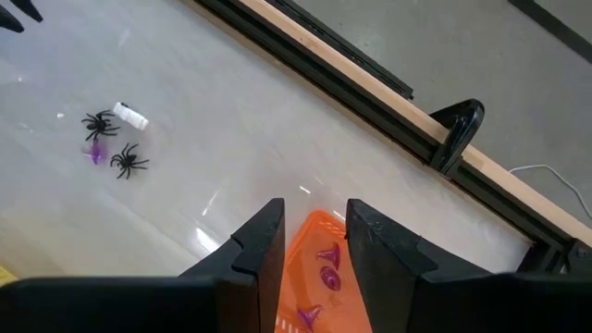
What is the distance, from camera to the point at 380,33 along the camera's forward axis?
1168 millimetres

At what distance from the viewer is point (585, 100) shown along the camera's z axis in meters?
1.212

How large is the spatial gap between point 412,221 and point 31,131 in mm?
369

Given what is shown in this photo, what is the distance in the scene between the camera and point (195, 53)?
0.955 ft

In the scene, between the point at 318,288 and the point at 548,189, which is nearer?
the point at 318,288

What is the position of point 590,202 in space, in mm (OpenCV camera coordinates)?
(1170, 149, 1175)

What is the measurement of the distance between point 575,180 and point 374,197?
1.354 m

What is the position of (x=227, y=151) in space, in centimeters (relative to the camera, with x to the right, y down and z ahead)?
(-6.3, -1.3, 28.6)

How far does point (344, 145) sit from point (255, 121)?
0.089 meters

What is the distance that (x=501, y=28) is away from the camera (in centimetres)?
121.8

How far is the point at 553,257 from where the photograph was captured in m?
0.284

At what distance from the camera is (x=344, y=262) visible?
0.282 meters

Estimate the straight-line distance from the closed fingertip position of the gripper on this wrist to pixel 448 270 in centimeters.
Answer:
5.3

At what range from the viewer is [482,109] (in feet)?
0.880

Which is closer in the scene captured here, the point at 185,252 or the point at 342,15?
the point at 185,252

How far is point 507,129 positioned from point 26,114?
1.408 metres

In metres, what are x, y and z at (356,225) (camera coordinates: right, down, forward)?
(0.020, 0.019, 0.094)

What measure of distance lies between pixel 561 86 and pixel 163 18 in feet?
5.035

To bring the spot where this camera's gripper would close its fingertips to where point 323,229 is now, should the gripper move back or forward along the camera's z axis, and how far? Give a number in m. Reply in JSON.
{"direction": "forward", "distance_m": 0.172}

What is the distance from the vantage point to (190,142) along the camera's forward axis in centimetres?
28.4

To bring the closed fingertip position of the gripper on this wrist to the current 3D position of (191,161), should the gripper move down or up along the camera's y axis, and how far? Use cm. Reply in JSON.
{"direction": "up", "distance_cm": 2.1}

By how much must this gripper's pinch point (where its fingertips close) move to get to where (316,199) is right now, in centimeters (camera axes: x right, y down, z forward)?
(1.1, 1.5, 17.9)

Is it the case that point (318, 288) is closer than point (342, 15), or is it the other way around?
point (318, 288)

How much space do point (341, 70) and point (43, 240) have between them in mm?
315

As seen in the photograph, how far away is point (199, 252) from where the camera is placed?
278mm
